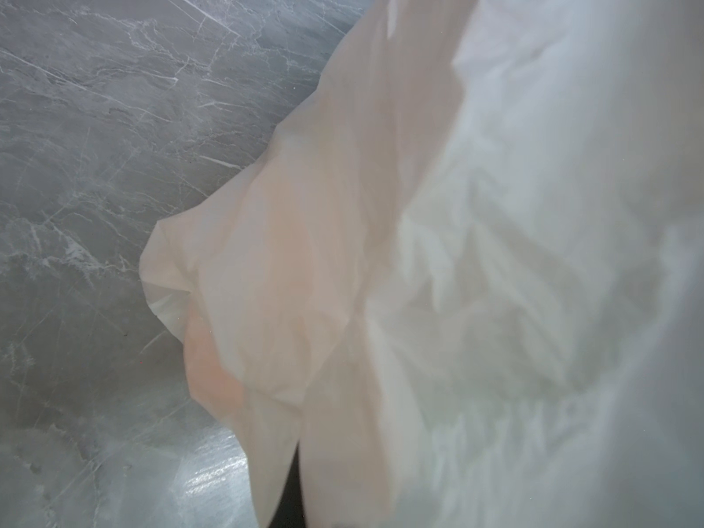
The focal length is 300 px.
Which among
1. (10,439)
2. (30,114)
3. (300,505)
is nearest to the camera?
(300,505)

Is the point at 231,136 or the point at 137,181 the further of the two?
the point at 231,136

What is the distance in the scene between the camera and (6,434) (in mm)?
171

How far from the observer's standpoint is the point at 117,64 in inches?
8.66

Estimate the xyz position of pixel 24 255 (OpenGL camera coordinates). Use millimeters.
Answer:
(-230, 5, -185)

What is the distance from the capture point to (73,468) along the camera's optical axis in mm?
180

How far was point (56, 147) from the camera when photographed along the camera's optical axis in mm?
199

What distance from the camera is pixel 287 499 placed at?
62 millimetres

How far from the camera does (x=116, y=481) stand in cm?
18.7

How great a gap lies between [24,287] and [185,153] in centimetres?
14.2

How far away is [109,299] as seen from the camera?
19.8cm

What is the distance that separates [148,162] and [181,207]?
0.140 ft

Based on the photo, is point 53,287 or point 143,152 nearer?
point 53,287

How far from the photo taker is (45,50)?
0.673 feet

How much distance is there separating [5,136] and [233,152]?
16.1cm

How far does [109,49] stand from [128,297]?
0.625ft

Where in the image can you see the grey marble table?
(48, 183)

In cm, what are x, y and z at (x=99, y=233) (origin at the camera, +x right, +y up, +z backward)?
(-18.8, 2.1, -20.1)
